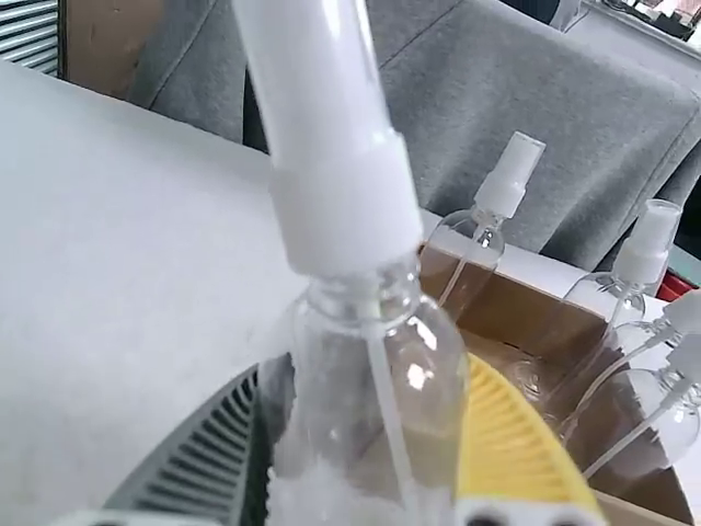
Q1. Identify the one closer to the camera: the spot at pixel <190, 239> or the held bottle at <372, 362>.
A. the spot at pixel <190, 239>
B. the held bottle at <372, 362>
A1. B.

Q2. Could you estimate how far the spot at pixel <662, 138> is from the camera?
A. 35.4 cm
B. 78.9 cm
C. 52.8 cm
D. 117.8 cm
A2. A.

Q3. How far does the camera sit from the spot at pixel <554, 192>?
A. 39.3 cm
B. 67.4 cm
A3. A.

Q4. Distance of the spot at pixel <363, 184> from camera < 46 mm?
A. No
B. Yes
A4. A.

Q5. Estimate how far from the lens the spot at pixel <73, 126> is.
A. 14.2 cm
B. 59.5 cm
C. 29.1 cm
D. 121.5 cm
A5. C.

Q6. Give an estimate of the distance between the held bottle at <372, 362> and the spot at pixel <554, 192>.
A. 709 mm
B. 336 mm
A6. B.

